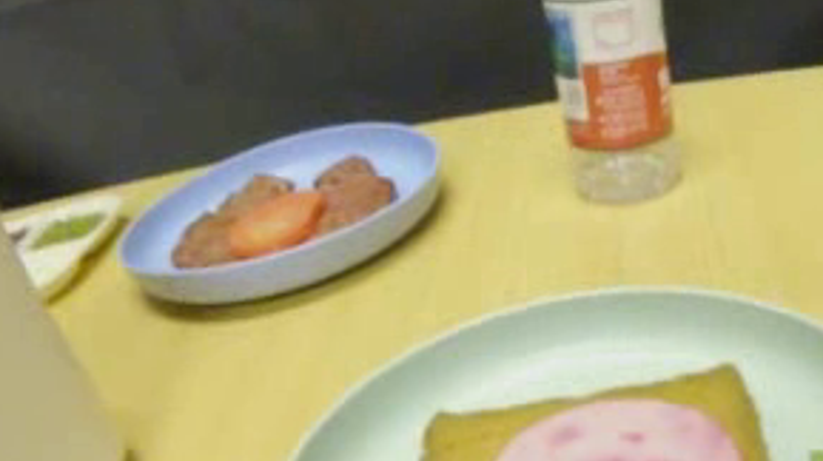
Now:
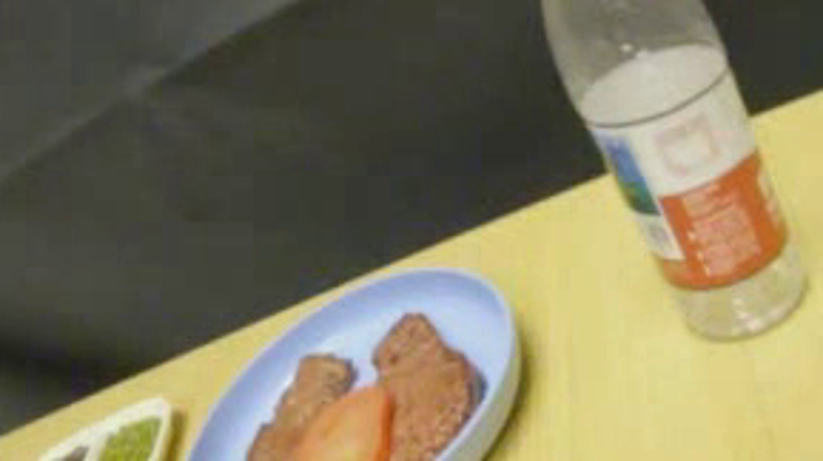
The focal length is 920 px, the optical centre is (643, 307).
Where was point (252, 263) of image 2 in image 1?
[217, 131]
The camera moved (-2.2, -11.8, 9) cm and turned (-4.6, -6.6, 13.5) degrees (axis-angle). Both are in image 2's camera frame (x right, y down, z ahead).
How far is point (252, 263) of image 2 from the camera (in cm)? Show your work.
In image 1: (217, 131)
Lens distortion: too large to triangulate
Estimated depth ≈ 68.6 cm
